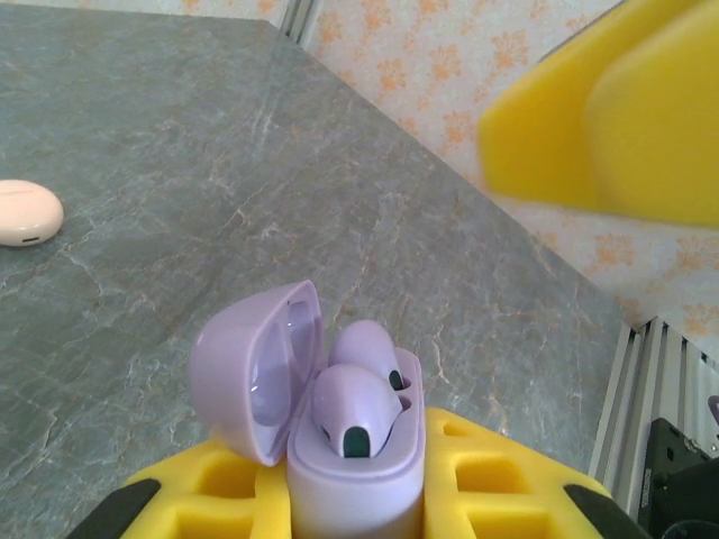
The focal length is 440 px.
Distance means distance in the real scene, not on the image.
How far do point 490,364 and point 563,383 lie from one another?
0.287 ft

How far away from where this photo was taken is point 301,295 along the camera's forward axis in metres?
0.089

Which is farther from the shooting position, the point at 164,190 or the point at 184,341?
the point at 164,190

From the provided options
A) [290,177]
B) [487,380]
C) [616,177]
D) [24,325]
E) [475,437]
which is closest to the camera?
[616,177]

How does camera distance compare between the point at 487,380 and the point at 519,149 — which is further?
the point at 487,380

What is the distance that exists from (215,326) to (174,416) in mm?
214

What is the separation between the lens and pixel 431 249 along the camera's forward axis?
47.9cm

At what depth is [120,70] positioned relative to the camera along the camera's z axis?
45.3 cm

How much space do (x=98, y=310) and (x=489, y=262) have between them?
0.399 meters

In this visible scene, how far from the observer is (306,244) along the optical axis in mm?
397

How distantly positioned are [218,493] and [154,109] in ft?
1.477

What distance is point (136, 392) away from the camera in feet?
0.823

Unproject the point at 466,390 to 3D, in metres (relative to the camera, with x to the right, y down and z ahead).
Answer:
(0.093, 0.098, 0.362)

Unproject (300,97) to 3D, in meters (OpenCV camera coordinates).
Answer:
(-0.072, -0.232, 0.590)

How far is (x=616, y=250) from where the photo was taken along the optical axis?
1.999ft

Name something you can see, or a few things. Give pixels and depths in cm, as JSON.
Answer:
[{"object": "open lilac charging case", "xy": [358, 477], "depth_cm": 5.6}, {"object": "closed pink case", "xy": [28, 211], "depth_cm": 27.5}, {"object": "wall", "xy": [449, 67], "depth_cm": 64.9}]

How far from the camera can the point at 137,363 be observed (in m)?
0.262

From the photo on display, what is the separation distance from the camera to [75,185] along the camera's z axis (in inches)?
12.97
